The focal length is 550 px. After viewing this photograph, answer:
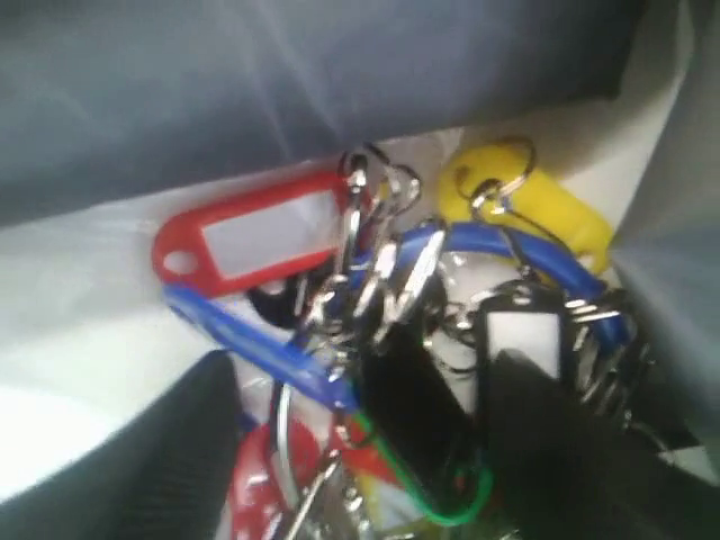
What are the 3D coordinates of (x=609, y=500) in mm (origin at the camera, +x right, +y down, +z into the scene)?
(30, 31, 68)

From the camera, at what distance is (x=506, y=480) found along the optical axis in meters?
0.105

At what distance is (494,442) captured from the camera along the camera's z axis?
0.112 meters

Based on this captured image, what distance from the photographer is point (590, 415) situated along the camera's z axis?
0.089 meters

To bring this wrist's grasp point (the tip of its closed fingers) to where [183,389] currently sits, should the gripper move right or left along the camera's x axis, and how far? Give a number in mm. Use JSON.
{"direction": "left", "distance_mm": 32}

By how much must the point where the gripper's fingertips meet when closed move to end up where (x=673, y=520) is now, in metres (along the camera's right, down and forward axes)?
(0.033, -0.003, -0.058)

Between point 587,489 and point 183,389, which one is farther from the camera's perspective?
point 183,389

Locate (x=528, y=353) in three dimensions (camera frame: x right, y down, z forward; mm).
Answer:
(35, 22, 116)

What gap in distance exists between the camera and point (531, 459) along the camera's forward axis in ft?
0.306

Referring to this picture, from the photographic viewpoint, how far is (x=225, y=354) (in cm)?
11.3

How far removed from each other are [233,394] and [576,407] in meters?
0.064

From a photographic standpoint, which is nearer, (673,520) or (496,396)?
(673,520)

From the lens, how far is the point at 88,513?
0.063m

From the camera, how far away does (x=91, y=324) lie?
0.125 metres

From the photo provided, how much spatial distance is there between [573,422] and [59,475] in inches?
2.91

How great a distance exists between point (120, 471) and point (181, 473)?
0.013 m

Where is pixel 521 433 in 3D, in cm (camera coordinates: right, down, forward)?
(2.8, 3.3, 9.8)

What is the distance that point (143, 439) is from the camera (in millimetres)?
82

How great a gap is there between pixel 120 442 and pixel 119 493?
1.4 cm

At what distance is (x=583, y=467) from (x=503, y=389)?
0.098 feet

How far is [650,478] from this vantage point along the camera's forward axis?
2.83 inches

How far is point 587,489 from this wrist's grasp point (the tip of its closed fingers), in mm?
55

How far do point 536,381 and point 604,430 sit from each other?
1.6 cm
